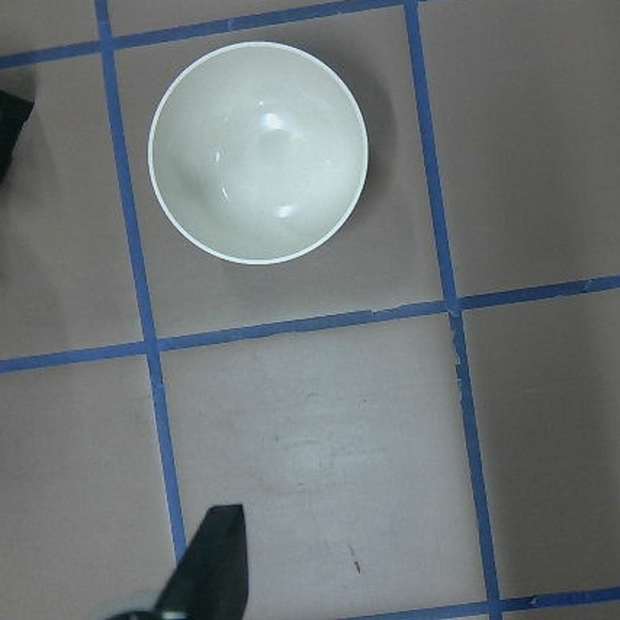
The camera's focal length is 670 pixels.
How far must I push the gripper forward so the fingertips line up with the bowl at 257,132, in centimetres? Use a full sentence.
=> Measured along the approach axis, the fingertips are short of the bowl at 257,132 by 37.1 cm.
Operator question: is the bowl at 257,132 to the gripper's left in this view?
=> Yes.
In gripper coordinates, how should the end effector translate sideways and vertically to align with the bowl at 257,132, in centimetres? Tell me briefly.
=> Go 12.1 cm to the left and 12.5 cm up.
